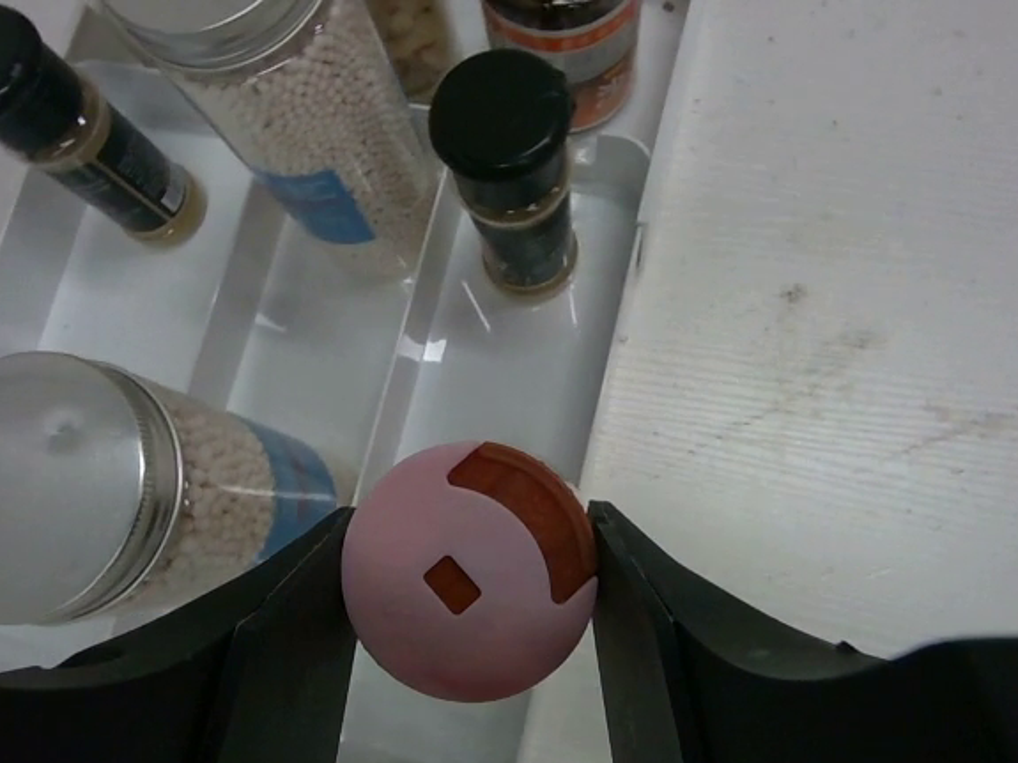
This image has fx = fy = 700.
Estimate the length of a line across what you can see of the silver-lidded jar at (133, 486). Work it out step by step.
Physical size ~ 5.1 cm
Endpoints: (133, 376), (133, 606)
Size in the image = 606 - 376 = 230 px
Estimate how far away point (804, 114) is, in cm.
29.6
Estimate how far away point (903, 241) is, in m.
0.281
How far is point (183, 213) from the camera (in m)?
0.309
